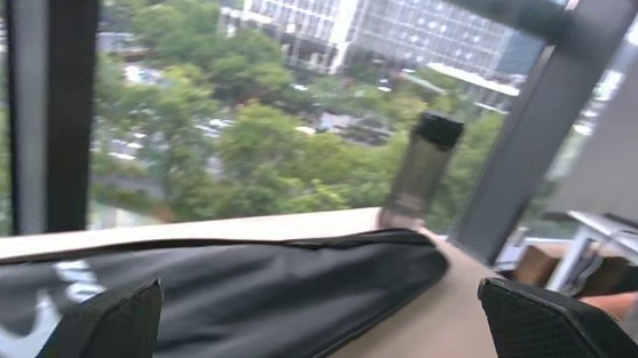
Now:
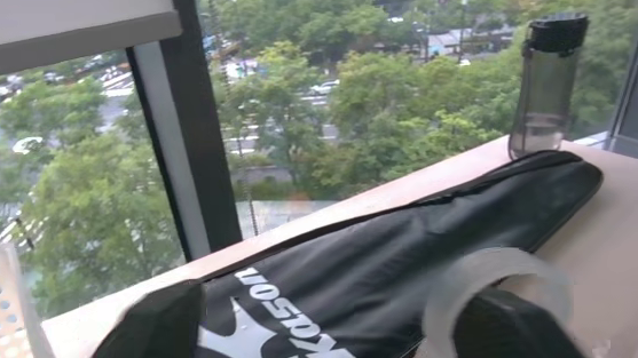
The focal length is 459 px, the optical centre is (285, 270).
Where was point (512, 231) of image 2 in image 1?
[368, 295]
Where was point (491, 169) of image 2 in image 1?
[360, 232]
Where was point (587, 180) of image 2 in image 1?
[436, 266]
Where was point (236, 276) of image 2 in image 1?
[58, 266]
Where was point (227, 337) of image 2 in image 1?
[16, 339]
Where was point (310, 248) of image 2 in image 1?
[159, 258]
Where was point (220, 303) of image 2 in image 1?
[23, 294]
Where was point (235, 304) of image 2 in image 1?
[43, 300]
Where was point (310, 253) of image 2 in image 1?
[157, 263]
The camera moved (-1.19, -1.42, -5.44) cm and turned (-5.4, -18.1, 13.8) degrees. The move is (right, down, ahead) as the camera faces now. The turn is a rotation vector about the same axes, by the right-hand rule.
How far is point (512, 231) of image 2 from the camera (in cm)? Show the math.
Match in image 1: (368, 295)
Lens distortion: small
Corrected for the turn = (368, 295) rotated by (5.4, 18.1, -13.8) degrees = (530, 210)
Disparity in y = 210 − 231 = -21 px
Pixels from centre = 210 − 270 = -60 px
Depth = (focal length × move down − pixels from centre × move ahead) ÷ disparity = (459 × (-1.42) − (-60) × (-5.44)) ÷ (-21) = (-651.78 − 326.4) ÷ (-21) = -978.18 ÷ (-21) = 46.6 cm
